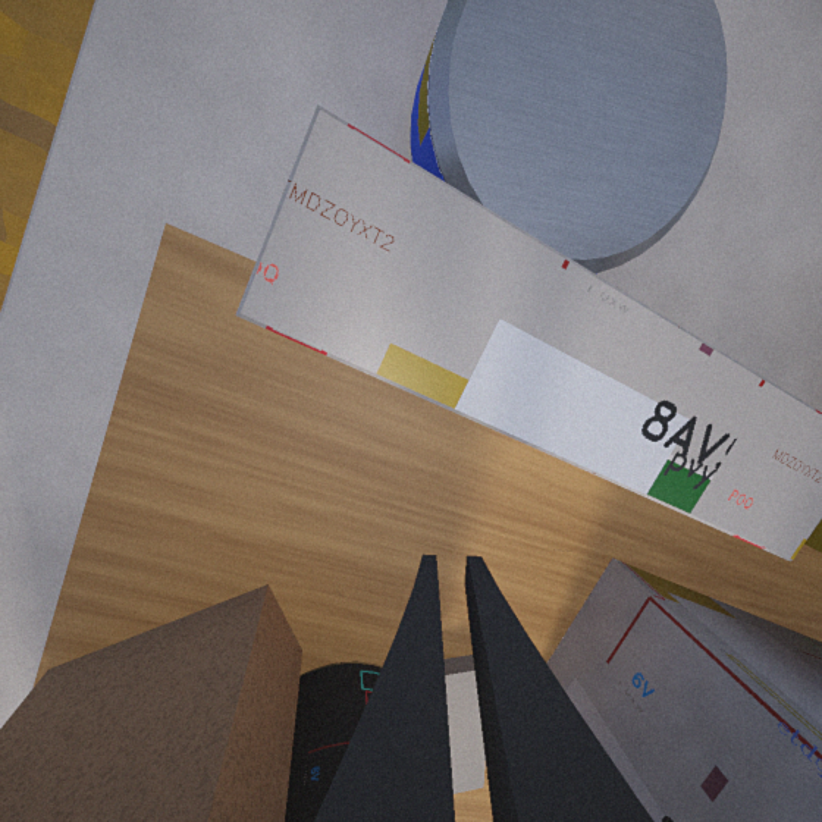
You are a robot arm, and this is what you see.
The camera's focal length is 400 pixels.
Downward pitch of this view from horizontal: 73°
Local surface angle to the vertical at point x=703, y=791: 0°
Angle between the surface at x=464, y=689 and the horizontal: 0°
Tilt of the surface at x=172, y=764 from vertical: 0°
